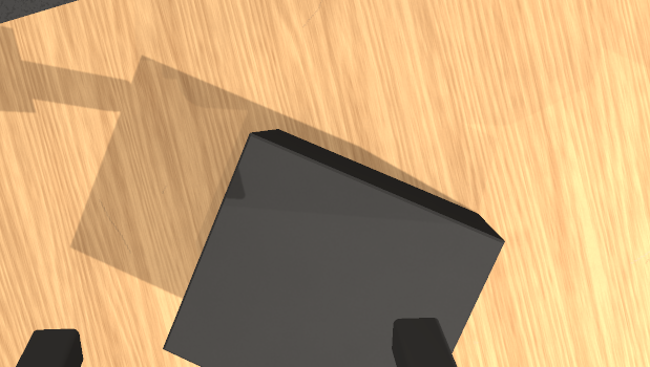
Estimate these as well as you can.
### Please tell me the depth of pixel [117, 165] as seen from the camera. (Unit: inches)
10.9 inches

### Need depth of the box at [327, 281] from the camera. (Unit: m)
0.212 metres

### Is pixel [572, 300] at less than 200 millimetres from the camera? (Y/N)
N

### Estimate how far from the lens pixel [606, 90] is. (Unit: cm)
25.8 centimetres

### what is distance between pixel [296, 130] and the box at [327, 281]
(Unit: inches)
3.1 inches

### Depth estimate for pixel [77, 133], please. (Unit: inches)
10.9 inches

